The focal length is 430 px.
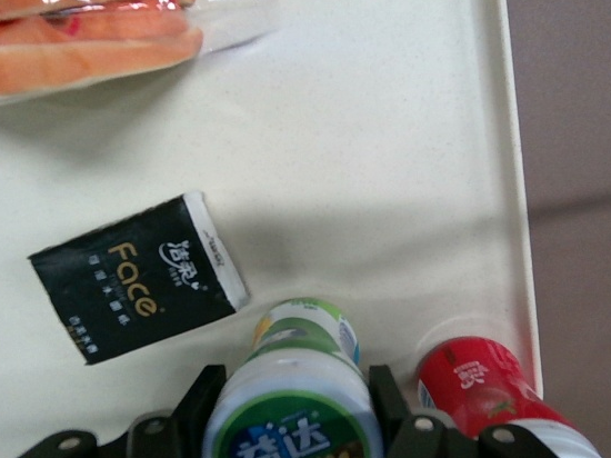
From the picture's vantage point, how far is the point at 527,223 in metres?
0.189

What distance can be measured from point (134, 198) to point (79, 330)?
0.203 feet

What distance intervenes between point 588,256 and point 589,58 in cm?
8.8

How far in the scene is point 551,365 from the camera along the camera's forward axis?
0.203 m

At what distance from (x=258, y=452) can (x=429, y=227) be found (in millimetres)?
120

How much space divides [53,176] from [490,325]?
21.6 centimetres

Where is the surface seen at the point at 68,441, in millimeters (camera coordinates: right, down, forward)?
(-55, 49, 101)

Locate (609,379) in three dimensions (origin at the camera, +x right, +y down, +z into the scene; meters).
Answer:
(0.151, 0.075, 0.202)

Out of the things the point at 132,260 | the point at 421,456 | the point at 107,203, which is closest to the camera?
the point at 421,456

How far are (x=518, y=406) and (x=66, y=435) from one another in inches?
5.52

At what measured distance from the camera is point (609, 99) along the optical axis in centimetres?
17.7

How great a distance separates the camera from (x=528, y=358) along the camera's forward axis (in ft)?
0.655

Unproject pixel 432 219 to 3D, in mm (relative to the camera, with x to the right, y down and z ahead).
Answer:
(58, -4, 192)

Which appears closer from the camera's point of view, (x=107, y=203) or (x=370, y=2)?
(x=370, y=2)

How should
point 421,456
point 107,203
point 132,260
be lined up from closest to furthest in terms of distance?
1. point 421,456
2. point 132,260
3. point 107,203

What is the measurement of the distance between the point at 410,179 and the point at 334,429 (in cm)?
11.2

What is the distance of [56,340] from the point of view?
8.64 inches

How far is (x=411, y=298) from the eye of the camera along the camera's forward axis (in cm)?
20.0

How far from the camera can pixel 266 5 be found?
0.590ft

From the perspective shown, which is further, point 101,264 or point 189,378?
point 189,378

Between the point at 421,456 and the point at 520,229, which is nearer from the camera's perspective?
the point at 421,456

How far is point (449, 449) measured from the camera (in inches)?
3.90

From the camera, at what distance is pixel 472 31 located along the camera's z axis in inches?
6.90
